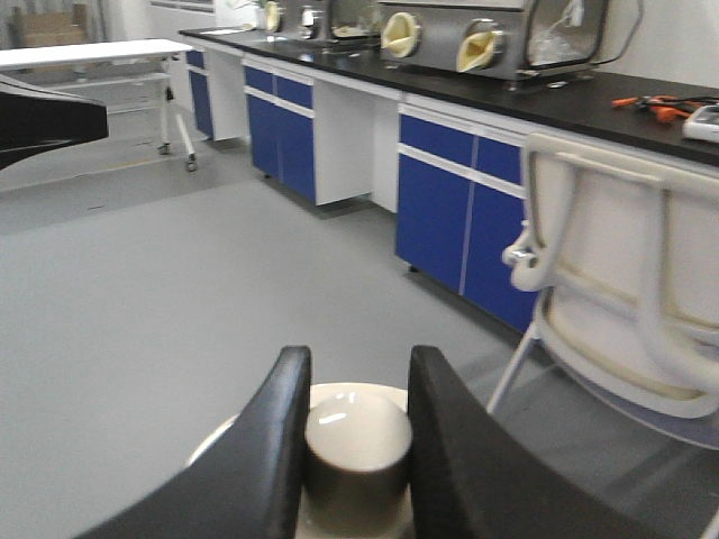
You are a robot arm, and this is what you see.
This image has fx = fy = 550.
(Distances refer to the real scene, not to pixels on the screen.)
| distance from the spot at x=476, y=194 to the spot at x=362, y=330 | 2 feet |
| direct distance the spot at x=695, y=108–the spot at x=500, y=47 | 2 feet |
| the spot at x=362, y=330 range from camera | 6 feet |
| camera depth of the spot at x=590, y=273 | 3 feet |
